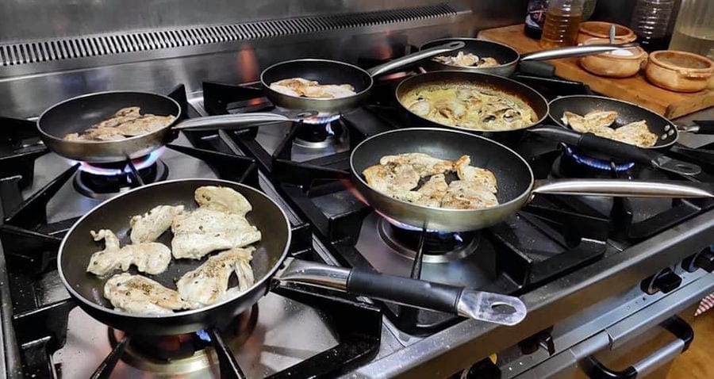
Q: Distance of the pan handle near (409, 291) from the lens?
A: Close to 0.812 m.
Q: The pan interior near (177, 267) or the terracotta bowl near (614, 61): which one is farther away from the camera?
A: The terracotta bowl is more distant.
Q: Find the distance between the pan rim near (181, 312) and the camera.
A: Roughly 0.798 m.
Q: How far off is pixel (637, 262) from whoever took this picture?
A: About 1.022 m.
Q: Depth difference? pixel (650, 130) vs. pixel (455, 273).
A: Pixel (650, 130) sits 0.302 m further back.
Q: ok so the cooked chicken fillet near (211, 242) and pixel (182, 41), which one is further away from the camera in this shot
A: Pixel (182, 41) sits farther back.
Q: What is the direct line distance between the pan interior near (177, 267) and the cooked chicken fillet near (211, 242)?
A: About 0.047 m, straight-line.
